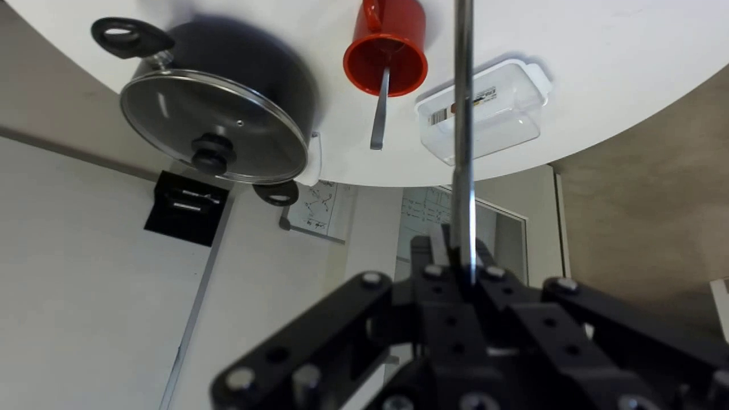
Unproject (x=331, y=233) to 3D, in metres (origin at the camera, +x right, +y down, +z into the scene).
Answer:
(-0.117, 0.104, 1.520)

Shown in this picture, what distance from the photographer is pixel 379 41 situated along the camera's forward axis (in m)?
0.475

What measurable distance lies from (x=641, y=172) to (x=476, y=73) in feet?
5.925

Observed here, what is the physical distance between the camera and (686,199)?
205.6 centimetres

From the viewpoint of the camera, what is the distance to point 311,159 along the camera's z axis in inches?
29.33

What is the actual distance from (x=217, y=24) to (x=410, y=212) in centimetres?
121.7

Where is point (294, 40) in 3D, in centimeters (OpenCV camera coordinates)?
(-8.8, -20.8, 53.0)

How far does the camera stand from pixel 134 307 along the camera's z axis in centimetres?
118.5

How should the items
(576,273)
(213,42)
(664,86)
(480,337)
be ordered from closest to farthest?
(480,337) < (213,42) < (664,86) < (576,273)

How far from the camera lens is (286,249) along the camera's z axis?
56.45 inches

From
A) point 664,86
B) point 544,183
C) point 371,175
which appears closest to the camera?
point 664,86

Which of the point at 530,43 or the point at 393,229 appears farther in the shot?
the point at 393,229

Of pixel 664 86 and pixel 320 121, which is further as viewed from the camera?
pixel 320 121

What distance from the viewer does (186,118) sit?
51.3 centimetres

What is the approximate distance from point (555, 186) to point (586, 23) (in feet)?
5.669

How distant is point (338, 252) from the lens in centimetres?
150.1

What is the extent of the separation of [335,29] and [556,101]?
30.5 cm

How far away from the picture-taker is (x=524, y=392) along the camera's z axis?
8.5 cm

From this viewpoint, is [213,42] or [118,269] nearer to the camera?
[213,42]

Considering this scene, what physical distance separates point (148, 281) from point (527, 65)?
1.167m

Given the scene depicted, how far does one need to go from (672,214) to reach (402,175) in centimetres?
210.1

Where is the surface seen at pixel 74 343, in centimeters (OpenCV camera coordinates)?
(-76.3, 36.5, 110.3)

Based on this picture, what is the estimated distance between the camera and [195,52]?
1.516 feet
